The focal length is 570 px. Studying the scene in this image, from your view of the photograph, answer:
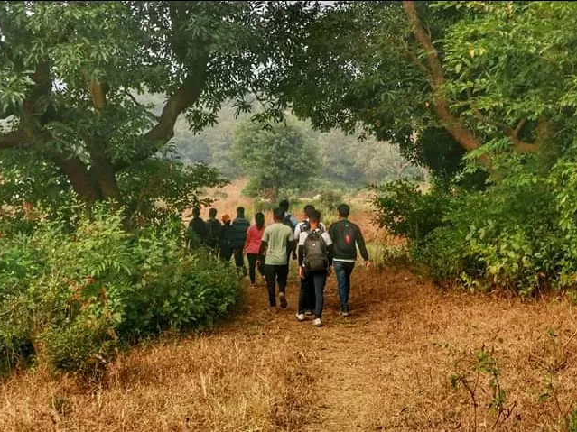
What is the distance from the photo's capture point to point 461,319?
26.4 ft

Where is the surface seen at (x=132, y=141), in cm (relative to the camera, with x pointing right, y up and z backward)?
(-288, 138, -1050)

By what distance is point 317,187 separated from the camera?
180 ft

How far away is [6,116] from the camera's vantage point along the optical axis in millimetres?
10456

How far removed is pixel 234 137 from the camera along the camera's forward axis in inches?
1976

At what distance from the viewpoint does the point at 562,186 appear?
7.96 m

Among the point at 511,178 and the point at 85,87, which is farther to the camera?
the point at 85,87

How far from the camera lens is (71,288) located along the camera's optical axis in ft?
23.6

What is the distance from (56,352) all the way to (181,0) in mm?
4001

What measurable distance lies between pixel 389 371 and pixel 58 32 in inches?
257

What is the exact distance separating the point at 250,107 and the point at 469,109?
5.04 metres

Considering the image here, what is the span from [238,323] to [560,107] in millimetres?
5543

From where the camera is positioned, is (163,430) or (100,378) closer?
(163,430)

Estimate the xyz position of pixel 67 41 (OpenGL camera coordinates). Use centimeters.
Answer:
(-335, 265, -862)

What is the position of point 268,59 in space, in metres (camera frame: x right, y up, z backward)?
(-0.43, 3.37, -12.32)

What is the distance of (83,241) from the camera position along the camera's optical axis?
24.8ft

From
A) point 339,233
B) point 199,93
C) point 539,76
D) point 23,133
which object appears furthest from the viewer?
point 199,93

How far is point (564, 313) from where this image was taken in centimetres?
760

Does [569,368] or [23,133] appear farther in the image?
[23,133]

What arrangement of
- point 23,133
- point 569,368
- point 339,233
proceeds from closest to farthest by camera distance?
point 569,368 → point 339,233 → point 23,133

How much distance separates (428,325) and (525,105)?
10.6 feet

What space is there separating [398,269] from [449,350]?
21.2 feet

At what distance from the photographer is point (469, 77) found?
1008 cm
